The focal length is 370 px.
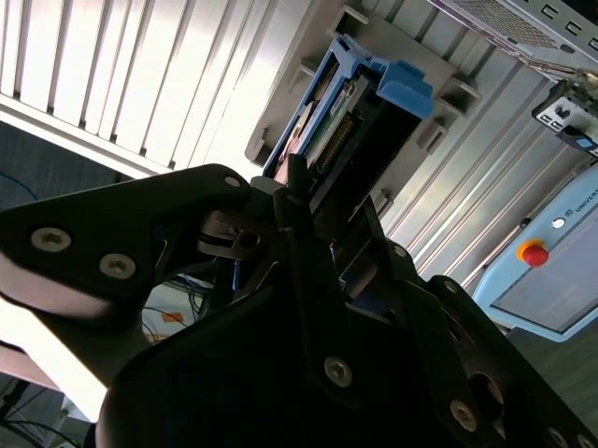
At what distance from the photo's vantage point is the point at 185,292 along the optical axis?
148.4cm

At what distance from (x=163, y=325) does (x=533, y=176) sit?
1.52 m

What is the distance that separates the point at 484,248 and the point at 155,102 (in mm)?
502

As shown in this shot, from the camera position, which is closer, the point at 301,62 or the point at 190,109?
the point at 301,62

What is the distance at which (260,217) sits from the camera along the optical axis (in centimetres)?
11.3

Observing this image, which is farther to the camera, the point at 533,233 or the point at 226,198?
the point at 533,233

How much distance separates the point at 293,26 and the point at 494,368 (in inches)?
15.91

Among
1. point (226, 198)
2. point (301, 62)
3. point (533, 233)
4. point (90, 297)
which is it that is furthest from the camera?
point (533, 233)

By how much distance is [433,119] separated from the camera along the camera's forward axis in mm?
441

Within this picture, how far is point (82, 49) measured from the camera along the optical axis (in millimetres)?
421

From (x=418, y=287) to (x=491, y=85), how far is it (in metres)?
0.42

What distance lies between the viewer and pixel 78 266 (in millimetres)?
68

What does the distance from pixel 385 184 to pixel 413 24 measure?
0.19 m

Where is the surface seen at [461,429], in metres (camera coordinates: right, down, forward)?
(0.030, 0.039, 0.068)

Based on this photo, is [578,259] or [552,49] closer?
[552,49]

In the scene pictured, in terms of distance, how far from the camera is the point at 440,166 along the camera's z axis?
48.6 centimetres

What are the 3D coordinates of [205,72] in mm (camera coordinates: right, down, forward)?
(-110, -176, 432)

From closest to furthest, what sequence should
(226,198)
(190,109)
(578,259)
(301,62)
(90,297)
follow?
(90,297)
(226,198)
(301,62)
(190,109)
(578,259)

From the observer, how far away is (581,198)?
45.8 cm

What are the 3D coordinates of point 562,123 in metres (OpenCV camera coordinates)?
(0.236, -0.088, 0.327)

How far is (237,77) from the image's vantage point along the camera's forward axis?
43.4 centimetres

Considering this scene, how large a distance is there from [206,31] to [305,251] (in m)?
0.40

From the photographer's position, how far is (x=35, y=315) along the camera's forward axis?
0.07 metres
